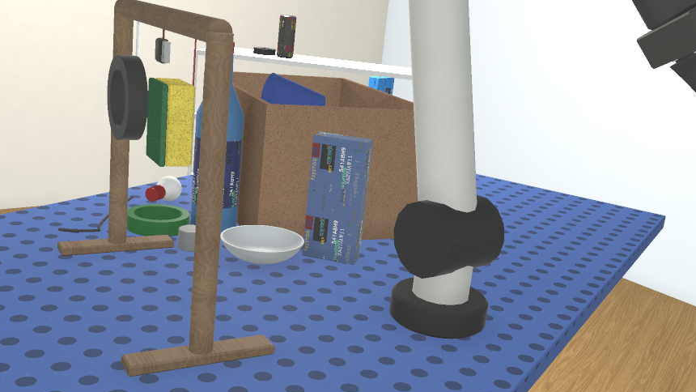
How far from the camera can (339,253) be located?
114.5cm

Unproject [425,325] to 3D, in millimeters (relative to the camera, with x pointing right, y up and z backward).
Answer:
(94, -158, -923)

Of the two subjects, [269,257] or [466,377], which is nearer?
[466,377]

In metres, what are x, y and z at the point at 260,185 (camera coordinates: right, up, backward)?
(-0.135, 0.016, -1.168)

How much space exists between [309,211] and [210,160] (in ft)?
1.35

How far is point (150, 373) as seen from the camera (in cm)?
77.0

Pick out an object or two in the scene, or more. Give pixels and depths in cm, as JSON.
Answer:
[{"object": "bulb", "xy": [164, 189], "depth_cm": 132.9}, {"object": "box", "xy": [337, 197], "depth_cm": 112.6}, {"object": "sponge", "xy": [170, 121], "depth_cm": 78.9}, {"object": "cup", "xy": [290, 92], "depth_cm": 141.0}]

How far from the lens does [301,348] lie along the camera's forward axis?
86.0cm

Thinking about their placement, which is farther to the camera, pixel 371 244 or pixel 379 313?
pixel 371 244

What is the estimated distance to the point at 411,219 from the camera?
0.93 m

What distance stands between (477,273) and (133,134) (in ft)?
1.81

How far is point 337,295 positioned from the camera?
1.02 m

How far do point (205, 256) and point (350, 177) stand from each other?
1.270 ft

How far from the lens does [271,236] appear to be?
1177mm

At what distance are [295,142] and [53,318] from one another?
45.6 centimetres

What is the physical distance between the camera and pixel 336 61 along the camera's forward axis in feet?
8.23

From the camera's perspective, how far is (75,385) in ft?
2.40

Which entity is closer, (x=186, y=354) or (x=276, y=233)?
(x=186, y=354)
